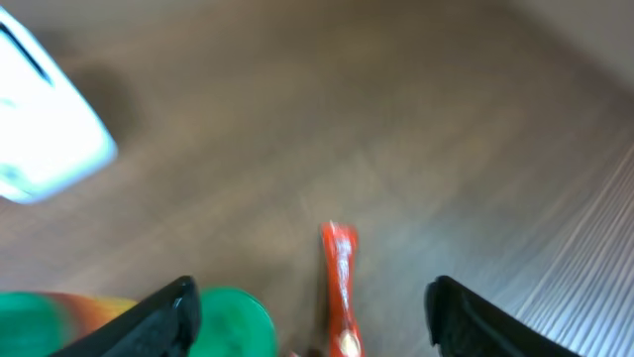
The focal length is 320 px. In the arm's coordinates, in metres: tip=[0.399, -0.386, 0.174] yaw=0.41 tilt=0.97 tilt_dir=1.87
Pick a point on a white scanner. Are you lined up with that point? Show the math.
White scanner: at (45, 129)
Going straight down, the gripper lands at: (275, 332)
Error right in the picture ≈ -0.188 m
Error up in the picture ≈ 0.132 m
Picture right, in the arm's axes = (cos(yaw), sin(yaw)) = (cos(0.41), sin(0.41)) = (0.917, 0.399)
Picture up, in the arm's axes = (-sin(yaw), cos(yaw)) = (-0.399, 0.917)
Move = error right * picture right + error up * picture up = -0.188 * (0.917, 0.399) + 0.132 * (-0.399, 0.917) = (-0.225, 0.046) m
Target = tip + move = (0.399, -0.386) + (-0.225, 0.046) = (0.174, -0.340) m
Length of the move = sqrt((-0.225)^2 + 0.046^2) = 0.230 m
Lined up (within 0.02 m)? 0.230 >= 0.02, so no
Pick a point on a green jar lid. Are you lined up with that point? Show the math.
Green jar lid: at (236, 322)
Going straight down, the gripper lands at: (275, 332)
Error right in the picture ≈ -0.026 m
Error up in the picture ≈ -0.001 m
Picture right, in the arm's axes = (cos(yaw), sin(yaw)) = (cos(0.41), sin(0.41)) = (0.917, 0.399)
Picture up, in the arm's axes = (-sin(yaw), cos(yaw)) = (-0.399, 0.917)
Move = error right * picture right + error up * picture up = -0.026 * (0.917, 0.399) + (-0.001) * (-0.399, 0.917) = (-0.023, -0.011) m
Target = tip + move = (0.399, -0.386) + (-0.023, -0.011) = (0.376, -0.397) m
Length of the move = sqrt((-0.023)^2 + (-0.011)^2) = 0.025 m
Lined up (within 0.02 m)? 0.025 >= 0.02, so no
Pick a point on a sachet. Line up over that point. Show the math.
Sachet: at (338, 288)
Going straight down, the gripper lands at: (275, 332)
Error right in the picture ≈ 0.050 m
Error up in the picture ≈ 0.036 m
Picture right, in the arm's axes = (cos(yaw), sin(yaw)) = (cos(0.41), sin(0.41)) = (0.917, 0.399)
Picture up, in the arm's axes = (-sin(yaw), cos(yaw)) = (-0.399, 0.917)
Move = error right * picture right + error up * picture up = 0.050 * (0.917, 0.399) + 0.036 * (-0.399, 0.917) = (0.031, 0.053) m
Target = tip + move = (0.399, -0.386) + (0.031, 0.053) = (0.430, -0.333) m
Length of the move = sqrt(0.031^2 + 0.053^2) = 0.061 m
Lined up before moving (within 0.02 m)? 0.061 >= 0.02, so no
